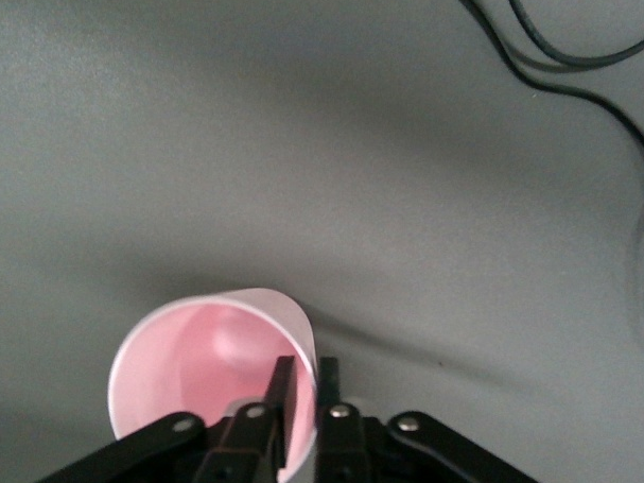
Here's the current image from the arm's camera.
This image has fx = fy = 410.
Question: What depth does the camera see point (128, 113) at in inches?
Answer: approx. 9.0 inches

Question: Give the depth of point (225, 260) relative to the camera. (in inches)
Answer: approx. 8.9 inches

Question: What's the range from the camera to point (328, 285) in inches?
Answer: approx. 8.9 inches

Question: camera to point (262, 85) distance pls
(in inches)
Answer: approx. 8.8 inches

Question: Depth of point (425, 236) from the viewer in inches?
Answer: approx. 8.8 inches

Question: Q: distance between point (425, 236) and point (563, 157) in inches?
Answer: approx. 3.4 inches

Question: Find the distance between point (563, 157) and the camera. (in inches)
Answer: approx. 8.6 inches

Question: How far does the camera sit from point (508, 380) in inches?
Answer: approx. 8.8 inches

